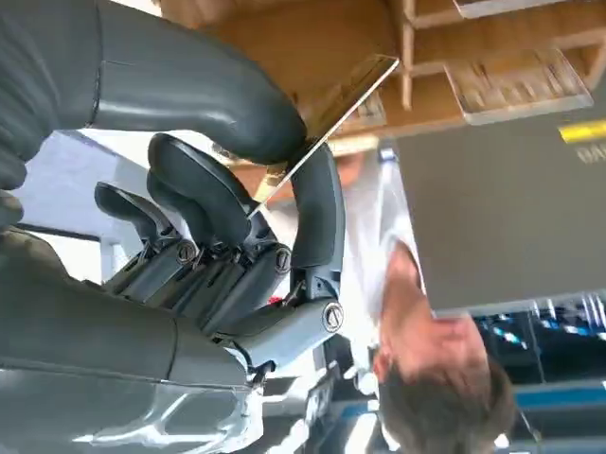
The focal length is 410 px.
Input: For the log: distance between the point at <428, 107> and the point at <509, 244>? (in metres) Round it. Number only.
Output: 0.16
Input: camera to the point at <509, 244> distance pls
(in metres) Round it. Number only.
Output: 0.32
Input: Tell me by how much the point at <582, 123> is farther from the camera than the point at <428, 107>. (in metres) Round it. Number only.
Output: 0.13
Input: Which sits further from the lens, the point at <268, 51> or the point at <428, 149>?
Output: point at <428, 149>
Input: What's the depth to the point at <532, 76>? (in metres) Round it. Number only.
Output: 0.19
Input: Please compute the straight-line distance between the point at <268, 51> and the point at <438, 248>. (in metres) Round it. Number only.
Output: 0.20
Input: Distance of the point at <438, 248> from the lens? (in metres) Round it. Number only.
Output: 0.33
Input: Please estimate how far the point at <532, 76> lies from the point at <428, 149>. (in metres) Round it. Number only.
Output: 0.18
